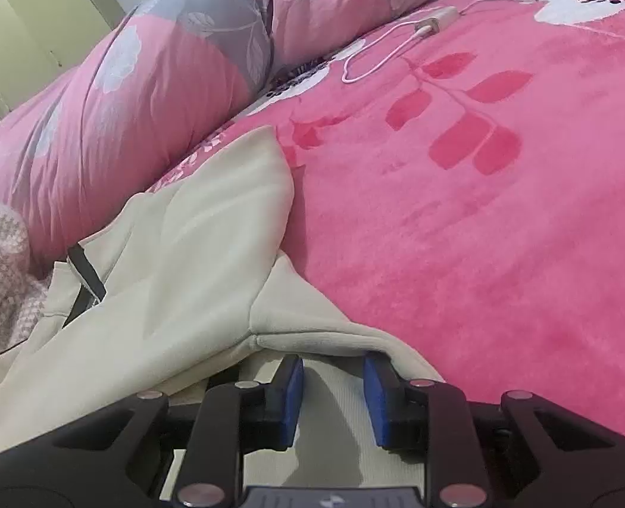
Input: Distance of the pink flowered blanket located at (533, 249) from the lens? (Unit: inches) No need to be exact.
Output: About 6 inches.
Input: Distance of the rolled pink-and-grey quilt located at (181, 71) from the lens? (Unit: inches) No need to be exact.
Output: About 22 inches.
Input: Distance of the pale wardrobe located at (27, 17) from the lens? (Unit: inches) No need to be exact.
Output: About 64 inches.
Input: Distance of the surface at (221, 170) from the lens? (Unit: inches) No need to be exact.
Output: About 11 inches.
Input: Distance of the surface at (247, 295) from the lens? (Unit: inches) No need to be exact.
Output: About 7 inches.
